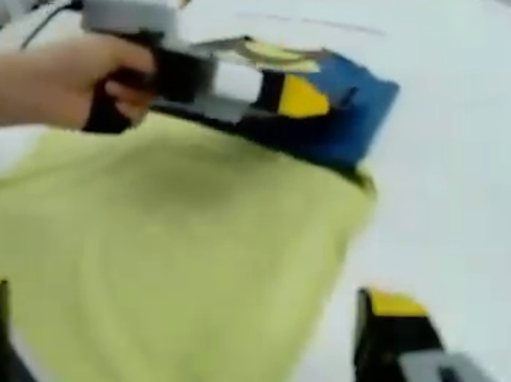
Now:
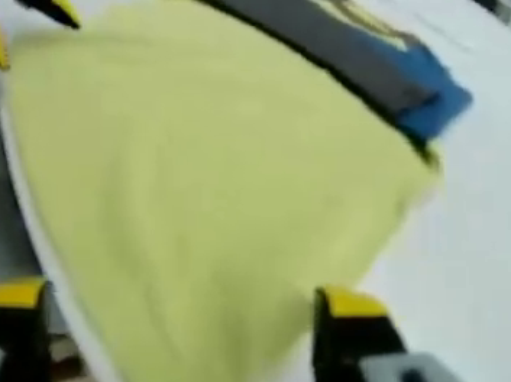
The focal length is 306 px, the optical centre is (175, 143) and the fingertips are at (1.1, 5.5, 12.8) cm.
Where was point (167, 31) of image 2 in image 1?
[90, 144]
